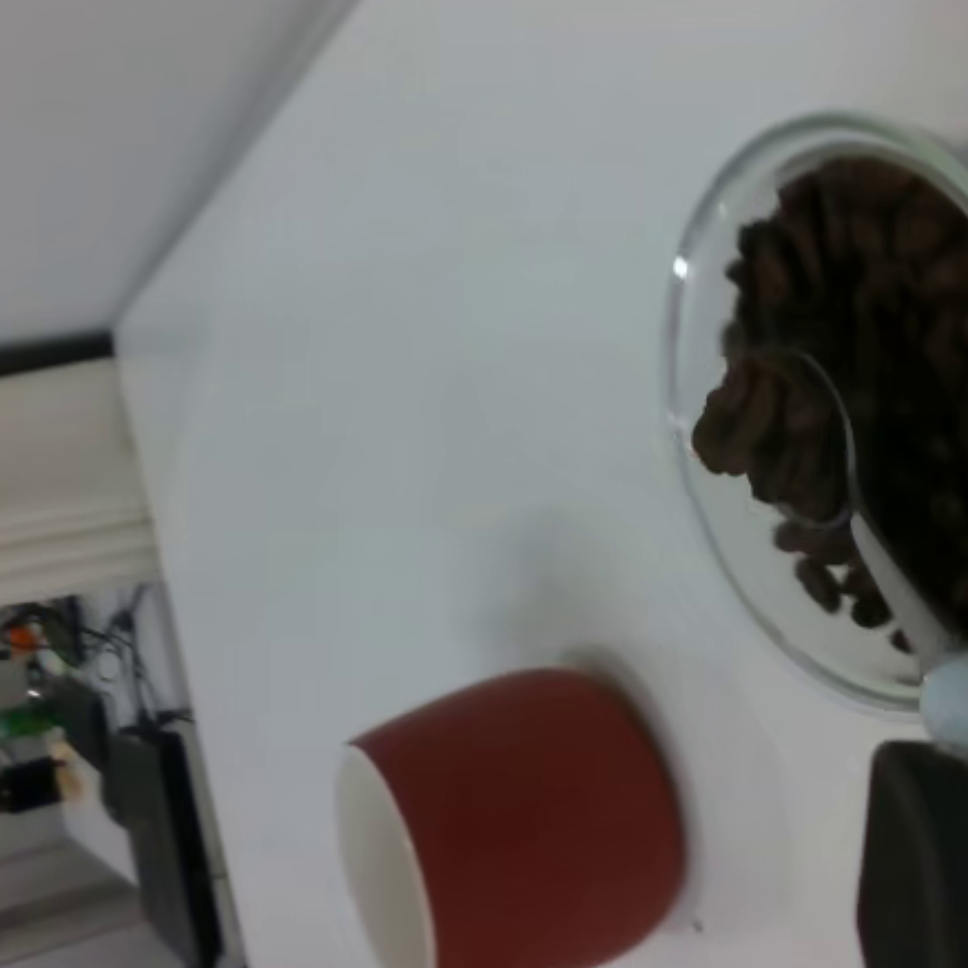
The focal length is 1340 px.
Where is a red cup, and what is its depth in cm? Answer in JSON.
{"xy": [510, 816], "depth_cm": 38.3}
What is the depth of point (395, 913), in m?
0.418
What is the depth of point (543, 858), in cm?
38.3
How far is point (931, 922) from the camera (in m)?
0.097
